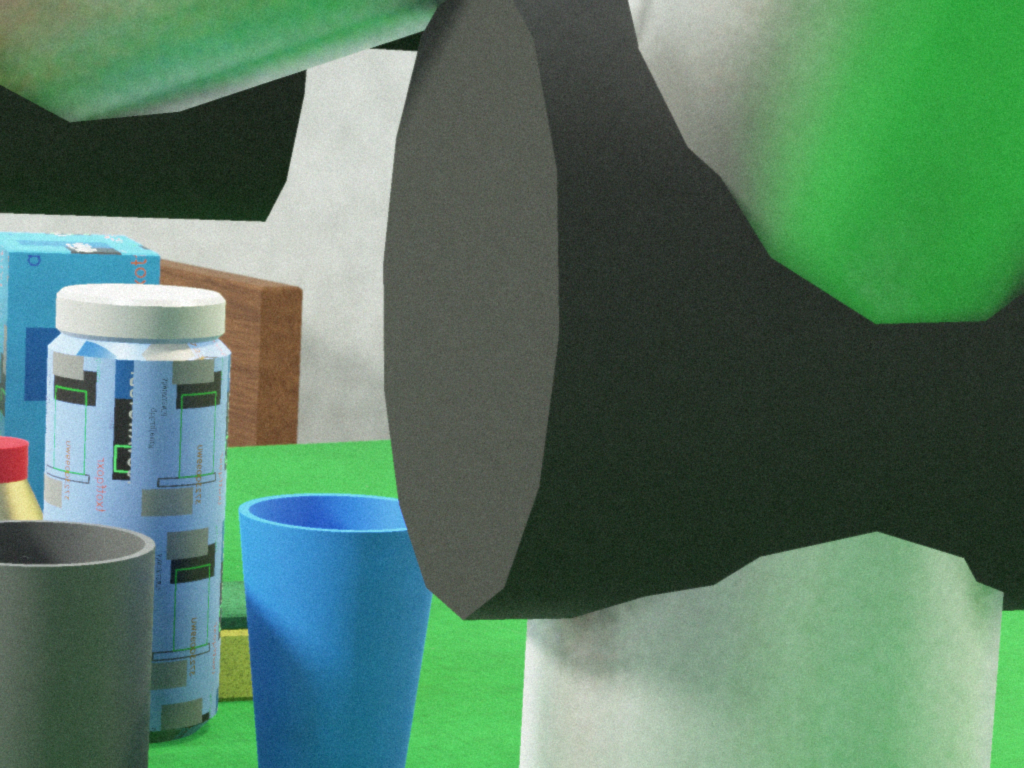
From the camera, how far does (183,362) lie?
2.626 ft

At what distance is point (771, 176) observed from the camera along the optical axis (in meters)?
0.323

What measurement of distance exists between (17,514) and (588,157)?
0.591 metres

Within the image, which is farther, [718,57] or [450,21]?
[450,21]

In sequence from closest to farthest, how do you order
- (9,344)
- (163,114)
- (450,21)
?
(450,21)
(163,114)
(9,344)

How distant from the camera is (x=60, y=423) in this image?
2.647 ft

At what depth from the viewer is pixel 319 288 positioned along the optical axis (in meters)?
3.567

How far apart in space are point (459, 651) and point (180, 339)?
0.231 m

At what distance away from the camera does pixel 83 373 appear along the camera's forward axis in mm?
798

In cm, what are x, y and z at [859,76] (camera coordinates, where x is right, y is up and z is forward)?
(4.5, 4.0, 30.8)

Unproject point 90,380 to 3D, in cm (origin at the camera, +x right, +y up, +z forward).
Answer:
(-14.1, 0.1, 79.7)

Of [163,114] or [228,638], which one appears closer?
[163,114]

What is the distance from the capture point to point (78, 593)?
71.4 cm

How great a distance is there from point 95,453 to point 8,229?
2.722 m

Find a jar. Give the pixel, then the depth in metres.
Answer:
(149, 463), 0.800 metres

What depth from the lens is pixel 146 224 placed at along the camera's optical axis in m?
3.492

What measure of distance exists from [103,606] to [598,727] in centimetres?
38.0

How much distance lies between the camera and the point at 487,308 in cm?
35.3
